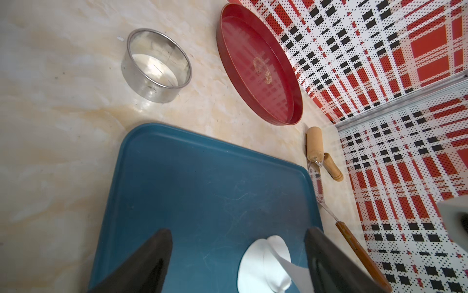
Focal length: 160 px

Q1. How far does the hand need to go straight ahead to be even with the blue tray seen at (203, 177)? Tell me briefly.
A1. 4.0 inches more.

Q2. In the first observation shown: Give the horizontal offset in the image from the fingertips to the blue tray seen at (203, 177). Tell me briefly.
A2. My estimate is 1.6 inches left.

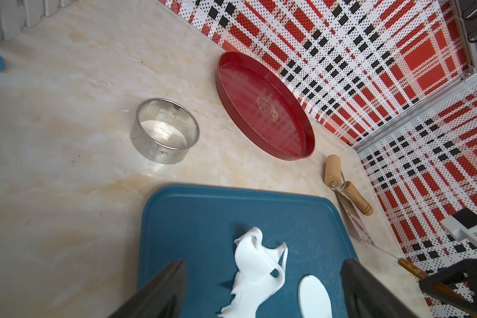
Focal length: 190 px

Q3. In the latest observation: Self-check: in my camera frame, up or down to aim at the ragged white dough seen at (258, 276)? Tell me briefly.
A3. Shift down, then it points at the ragged white dough seen at (258, 276).

